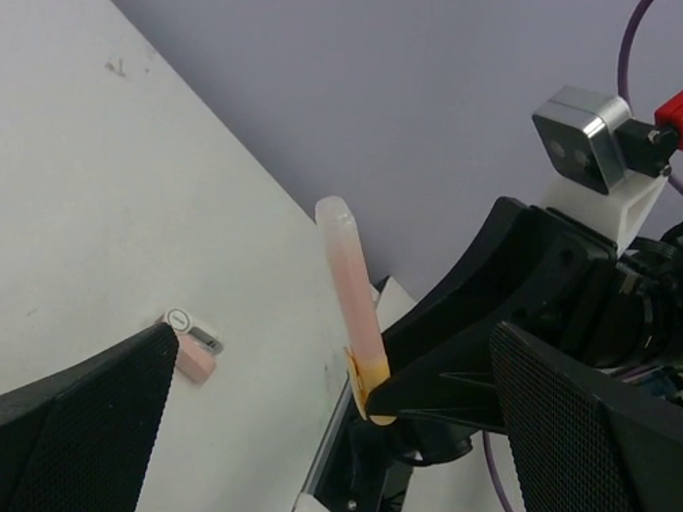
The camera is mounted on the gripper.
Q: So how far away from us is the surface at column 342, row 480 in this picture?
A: It's about 51.5 centimeters away.
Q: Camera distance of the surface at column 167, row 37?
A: Estimated at 73.7 centimeters.
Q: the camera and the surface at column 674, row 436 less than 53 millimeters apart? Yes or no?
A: no
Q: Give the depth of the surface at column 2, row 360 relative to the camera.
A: Approximately 36.5 centimeters.
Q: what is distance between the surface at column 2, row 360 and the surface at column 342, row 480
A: approx 31.6 centimeters
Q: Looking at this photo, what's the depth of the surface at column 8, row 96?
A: Estimated at 49.3 centimeters.
